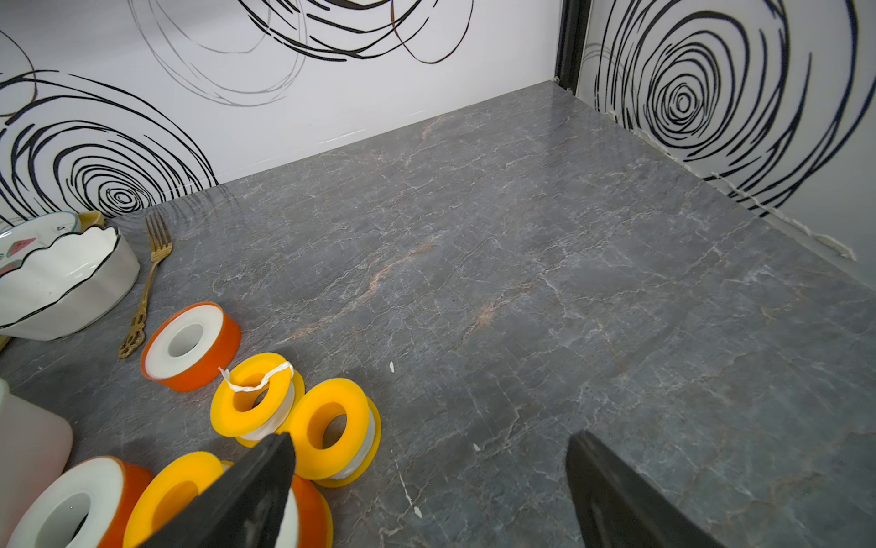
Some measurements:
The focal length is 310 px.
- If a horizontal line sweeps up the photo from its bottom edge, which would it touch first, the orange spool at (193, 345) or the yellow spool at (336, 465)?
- the yellow spool
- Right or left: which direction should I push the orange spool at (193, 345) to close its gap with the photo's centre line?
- right
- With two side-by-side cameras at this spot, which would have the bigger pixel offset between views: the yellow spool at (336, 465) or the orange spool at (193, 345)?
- the yellow spool
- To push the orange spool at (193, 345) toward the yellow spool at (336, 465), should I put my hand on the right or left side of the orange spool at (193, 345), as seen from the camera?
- left
